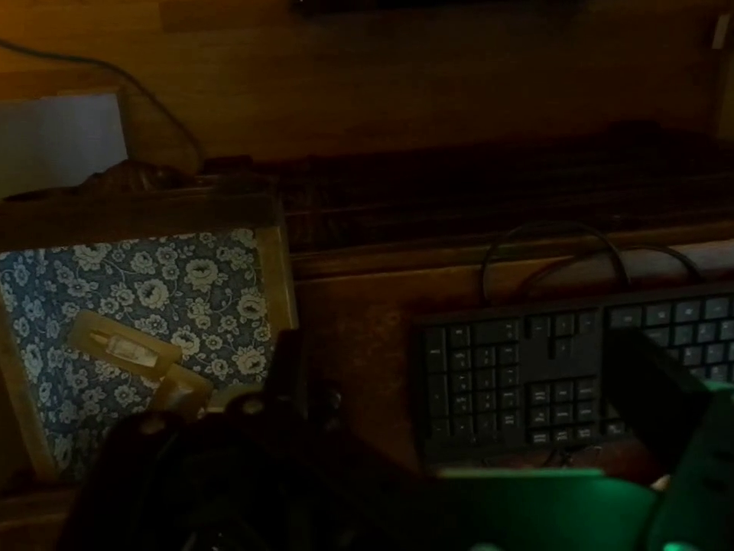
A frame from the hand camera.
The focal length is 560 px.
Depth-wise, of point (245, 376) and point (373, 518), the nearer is point (373, 518).
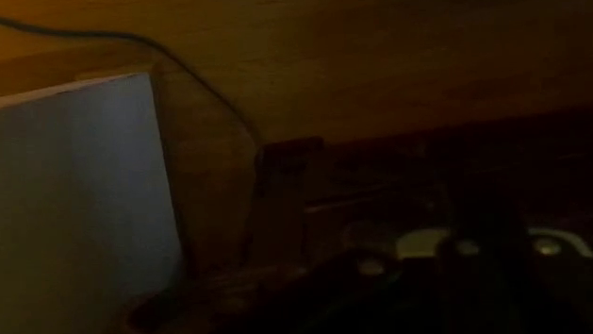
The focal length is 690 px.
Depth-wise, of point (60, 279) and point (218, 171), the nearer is point (60, 279).
